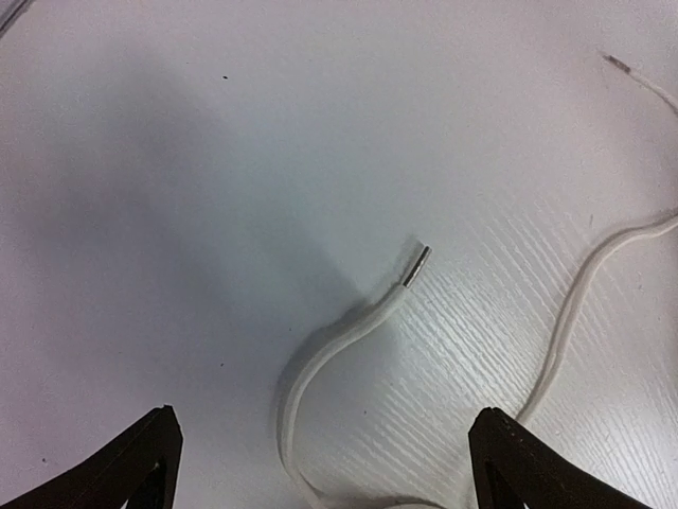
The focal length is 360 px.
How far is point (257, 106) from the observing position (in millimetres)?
143

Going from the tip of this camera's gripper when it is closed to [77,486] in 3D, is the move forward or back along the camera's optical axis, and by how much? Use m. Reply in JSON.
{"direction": "back", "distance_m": 0.044}

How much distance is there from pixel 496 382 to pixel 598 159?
12.3cm

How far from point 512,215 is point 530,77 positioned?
0.233 ft

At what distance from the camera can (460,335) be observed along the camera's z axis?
145 millimetres

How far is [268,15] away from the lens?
0.142 meters

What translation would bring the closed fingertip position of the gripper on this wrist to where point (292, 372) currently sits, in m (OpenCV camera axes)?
(-0.016, 0.000, 0.051)

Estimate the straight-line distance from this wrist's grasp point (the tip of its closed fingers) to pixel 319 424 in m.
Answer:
0.057

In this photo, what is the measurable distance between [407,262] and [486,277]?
0.037 meters

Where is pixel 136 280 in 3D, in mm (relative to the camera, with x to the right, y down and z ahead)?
(-85, 14, 143)

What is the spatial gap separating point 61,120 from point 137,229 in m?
0.077

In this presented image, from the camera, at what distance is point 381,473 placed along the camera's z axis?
146 millimetres

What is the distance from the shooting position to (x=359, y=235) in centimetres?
14.4

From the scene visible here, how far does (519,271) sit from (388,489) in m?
0.120

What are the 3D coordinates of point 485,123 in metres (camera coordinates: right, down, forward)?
(0.070, -0.055, 0.144)

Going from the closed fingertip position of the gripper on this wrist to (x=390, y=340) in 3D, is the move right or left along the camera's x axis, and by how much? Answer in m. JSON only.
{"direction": "right", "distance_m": 0.025}

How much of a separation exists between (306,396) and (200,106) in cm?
13.3

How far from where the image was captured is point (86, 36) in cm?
14.0

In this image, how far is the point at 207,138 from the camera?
142 mm

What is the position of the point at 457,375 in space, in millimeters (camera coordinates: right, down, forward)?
(56, 56, 146)

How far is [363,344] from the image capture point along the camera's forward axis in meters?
0.145

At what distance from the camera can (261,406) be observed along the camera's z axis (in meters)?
0.144
